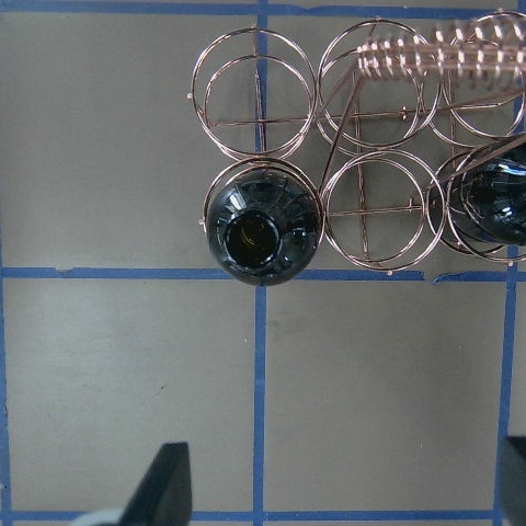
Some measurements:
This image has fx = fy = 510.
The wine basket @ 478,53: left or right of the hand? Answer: right
